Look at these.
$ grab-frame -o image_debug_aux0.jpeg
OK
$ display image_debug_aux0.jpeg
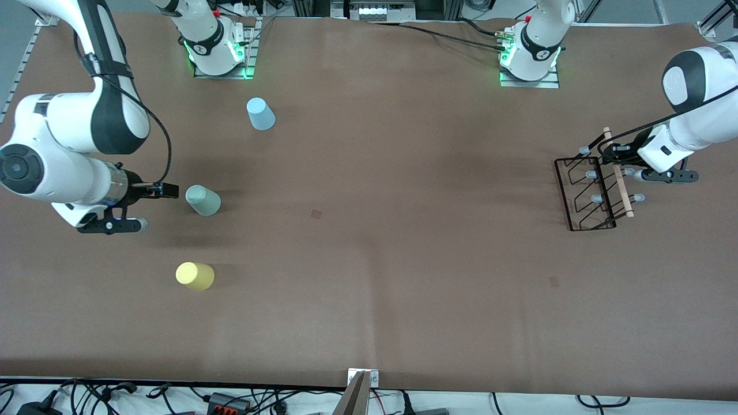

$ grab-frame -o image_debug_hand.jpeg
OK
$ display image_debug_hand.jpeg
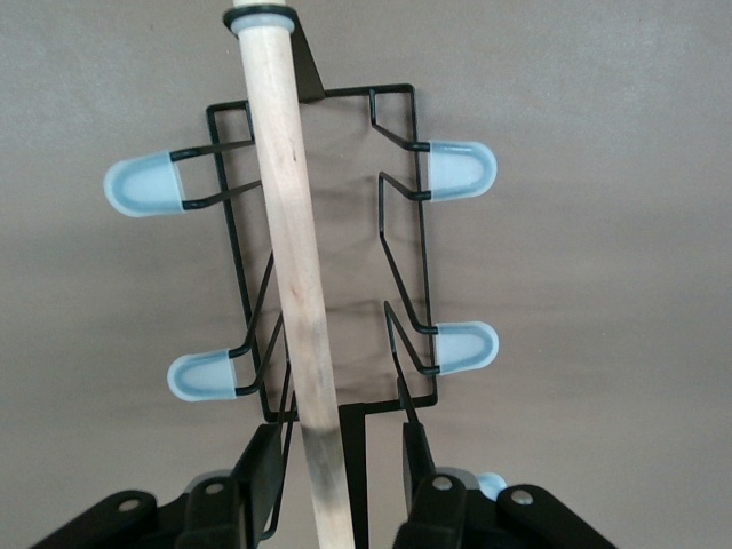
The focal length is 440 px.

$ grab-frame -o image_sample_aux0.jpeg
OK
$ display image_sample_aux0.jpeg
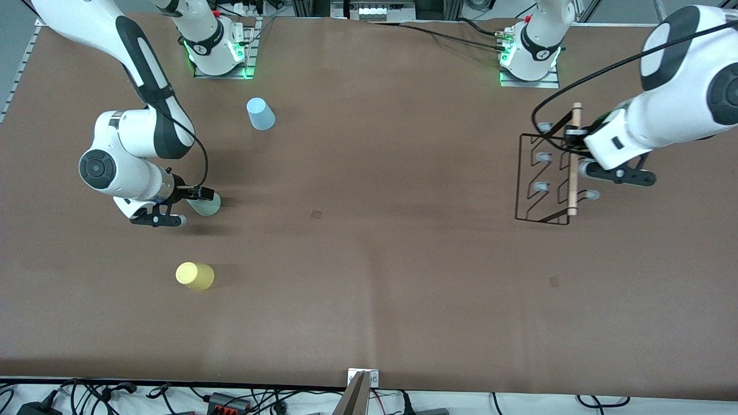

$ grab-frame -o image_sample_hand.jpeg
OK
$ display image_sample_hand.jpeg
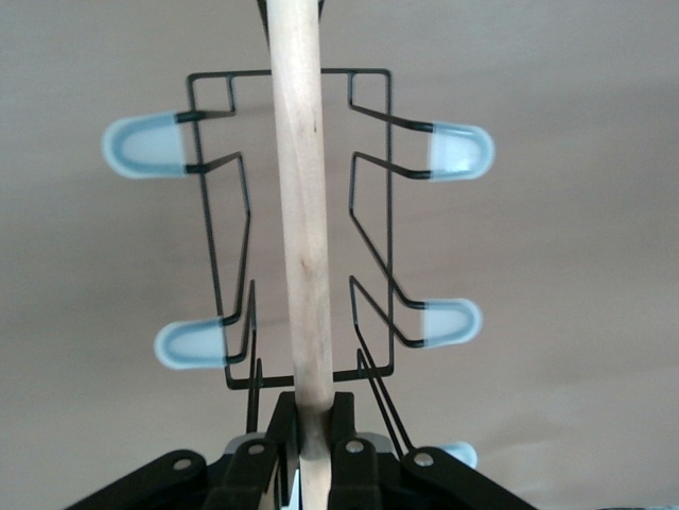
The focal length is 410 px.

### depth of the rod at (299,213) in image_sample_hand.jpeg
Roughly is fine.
Roughly 5 inches

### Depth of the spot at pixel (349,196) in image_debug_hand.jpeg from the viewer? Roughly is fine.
Roughly 12 inches

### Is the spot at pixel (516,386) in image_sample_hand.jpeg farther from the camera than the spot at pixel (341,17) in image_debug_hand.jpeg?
Yes

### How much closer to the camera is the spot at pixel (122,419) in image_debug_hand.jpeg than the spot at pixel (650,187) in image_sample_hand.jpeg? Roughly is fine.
5 inches

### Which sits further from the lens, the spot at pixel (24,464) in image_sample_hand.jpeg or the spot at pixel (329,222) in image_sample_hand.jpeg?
The spot at pixel (24,464) in image_sample_hand.jpeg

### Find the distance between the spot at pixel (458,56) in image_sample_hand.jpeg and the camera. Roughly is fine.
Roughly 16 inches

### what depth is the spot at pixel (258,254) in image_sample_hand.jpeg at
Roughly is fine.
Roughly 19 inches

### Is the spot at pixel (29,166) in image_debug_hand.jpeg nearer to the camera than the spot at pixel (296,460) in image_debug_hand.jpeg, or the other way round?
The spot at pixel (29,166) in image_debug_hand.jpeg

